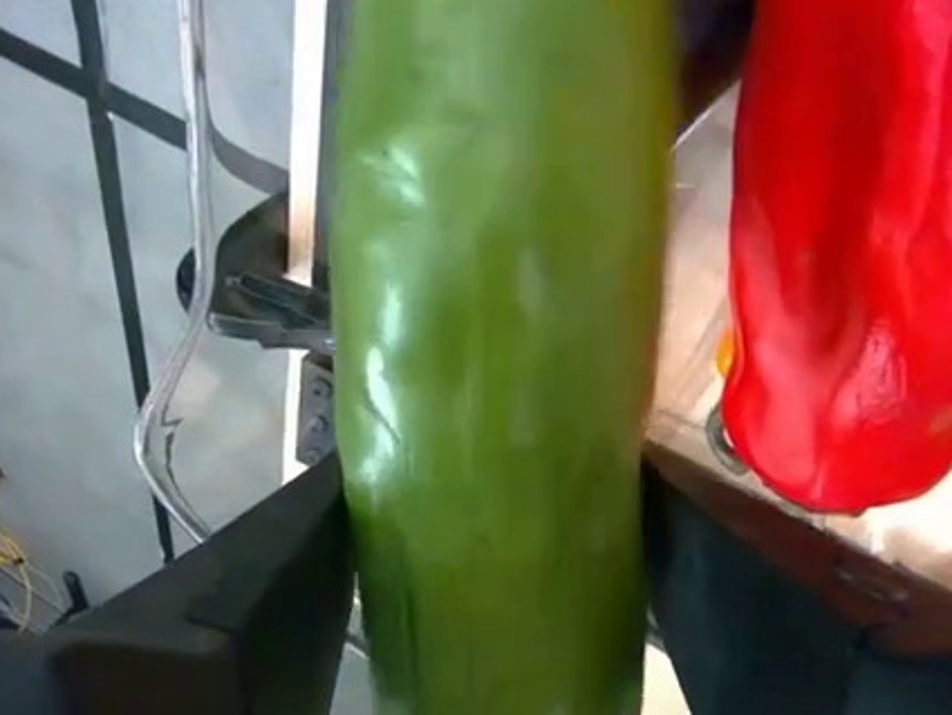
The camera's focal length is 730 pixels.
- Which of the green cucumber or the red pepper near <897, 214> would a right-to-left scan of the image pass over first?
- the red pepper
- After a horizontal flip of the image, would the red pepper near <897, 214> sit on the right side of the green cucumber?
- no
